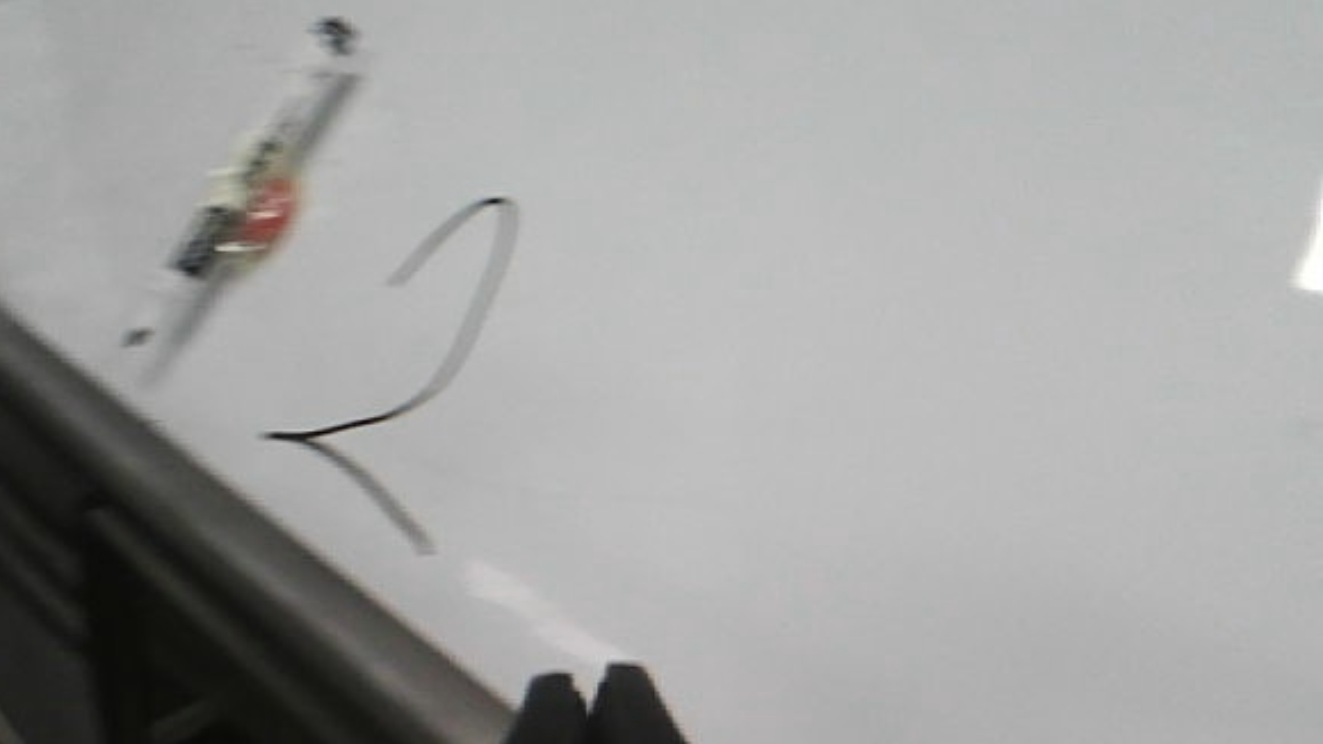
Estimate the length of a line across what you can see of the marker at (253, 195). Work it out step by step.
Actual size ≈ 13.9 cm
Endpoints: (172, 341), (348, 26)
Size in pixels = √((348 − 172)² + (341 − 26)²) = 361 px
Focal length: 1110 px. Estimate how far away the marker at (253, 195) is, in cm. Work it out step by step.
Depth = focal length × actual size ÷ size in pixels = 1110 × 13.9 ÷ 361 = 42.7 cm
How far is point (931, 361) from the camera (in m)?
0.28
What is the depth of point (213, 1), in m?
0.50
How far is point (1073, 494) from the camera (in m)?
0.25
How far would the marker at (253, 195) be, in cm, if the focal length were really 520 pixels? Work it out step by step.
Depth = focal length × actual size ÷ size in pixels = 520 × 13.9 ÷ 361 = 20.0 cm
